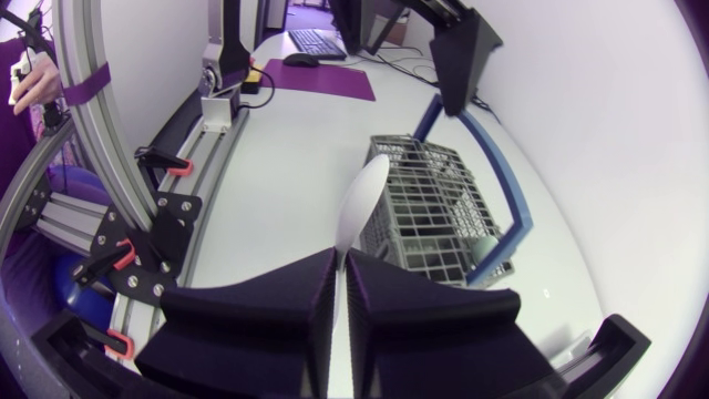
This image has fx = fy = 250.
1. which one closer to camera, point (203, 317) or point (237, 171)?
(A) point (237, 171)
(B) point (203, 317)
B
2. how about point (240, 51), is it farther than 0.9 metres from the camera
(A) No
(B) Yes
A
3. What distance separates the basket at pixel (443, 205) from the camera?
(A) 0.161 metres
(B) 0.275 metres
B
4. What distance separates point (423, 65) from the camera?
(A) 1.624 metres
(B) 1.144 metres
B
